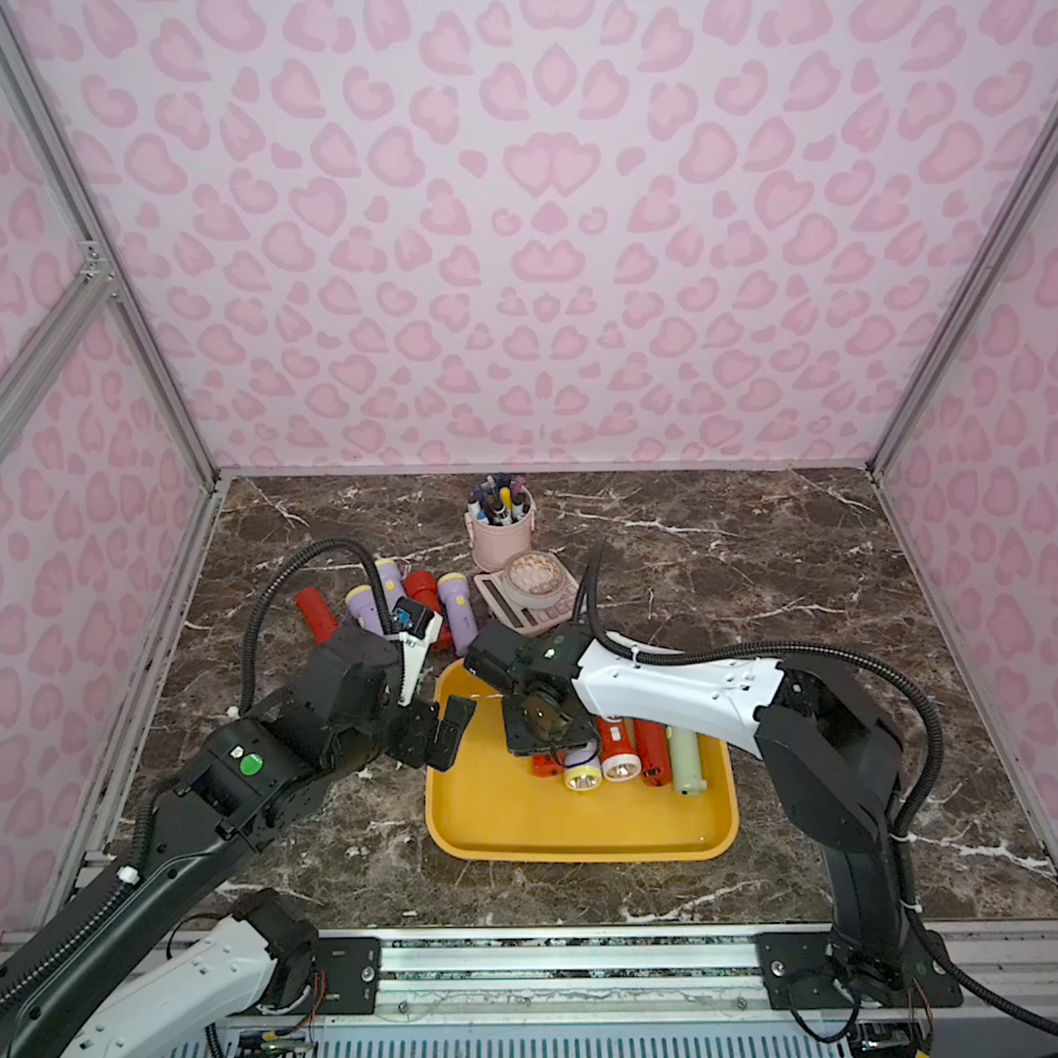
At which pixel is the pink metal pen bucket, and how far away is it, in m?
(497, 550), 1.074 m
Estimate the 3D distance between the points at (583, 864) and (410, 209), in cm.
84.6
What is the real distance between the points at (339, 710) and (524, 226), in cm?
69.9
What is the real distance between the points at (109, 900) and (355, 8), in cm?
86.5
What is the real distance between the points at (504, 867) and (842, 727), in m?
0.456
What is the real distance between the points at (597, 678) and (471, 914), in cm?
37.0
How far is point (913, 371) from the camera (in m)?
1.119
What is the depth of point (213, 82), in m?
0.813
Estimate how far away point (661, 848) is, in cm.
82.8
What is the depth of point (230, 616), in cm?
104.8
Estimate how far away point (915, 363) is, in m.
1.109
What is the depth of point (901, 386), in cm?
114.3
